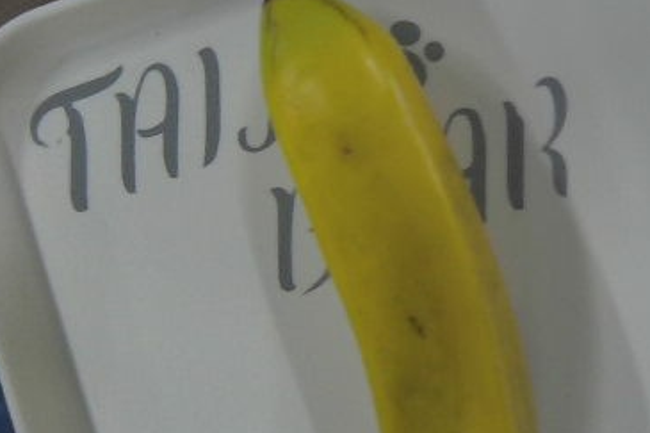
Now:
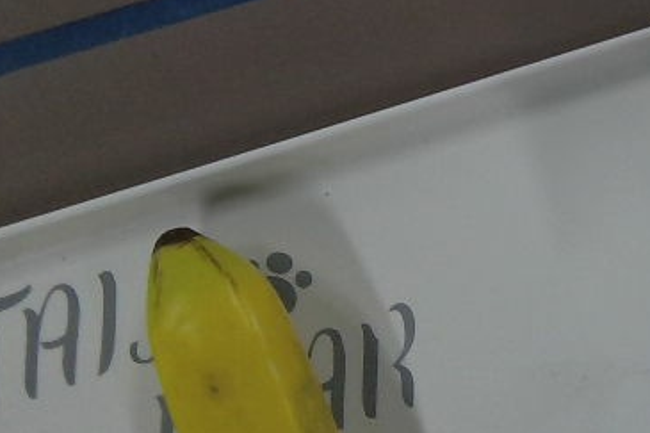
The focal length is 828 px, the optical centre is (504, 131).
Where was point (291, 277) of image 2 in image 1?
[419, 49]
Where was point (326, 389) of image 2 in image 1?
[466, 175]
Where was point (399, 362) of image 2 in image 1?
[549, 145]
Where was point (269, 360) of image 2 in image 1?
[409, 120]
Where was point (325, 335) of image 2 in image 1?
[461, 116]
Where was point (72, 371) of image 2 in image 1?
[174, 162]
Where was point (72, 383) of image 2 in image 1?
[175, 175]
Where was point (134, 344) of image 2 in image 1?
[242, 131]
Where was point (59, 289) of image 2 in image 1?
[154, 69]
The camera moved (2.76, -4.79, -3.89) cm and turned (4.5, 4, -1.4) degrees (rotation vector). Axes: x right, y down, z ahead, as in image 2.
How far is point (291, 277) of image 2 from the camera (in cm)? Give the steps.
In image 1: (419, 49)
Lens distortion: small
With the camera's turn undone = (419, 49) rotated by (-4.5, -4, 1.4) degrees = (362, 111)
Shift in y = 111 − 277 = -166 px
Pixels from centre = 111 − 131 = -20 px
Depth = (focal length × move down − pixels from centre × move ahead) / shift = (828 × (-4.79) − (-20) × (-3.89)) / (-166) = (-3966.12 − 77.8) / (-166) = -4043.92 / (-166) = 24.4 cm
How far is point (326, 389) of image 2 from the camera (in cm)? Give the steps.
In image 1: (466, 175)
Lens distortion: small
With the camera's turn undone = (466, 175) rotated by (-4.5, -4, 1.4) degrees = (405, 239)
Shift in y = 239 − 389 = -150 px
Pixels from centre = 239 − 131 = 108 px
Depth = (focal length × move down − pixels from centre × move ahead) / shift = (828 × (-4.79) − 108 × (-3.89)) / (-150) = (-3966.12 − (-420.12)) / (-150) = -3546 / (-150) = 23.6 cm
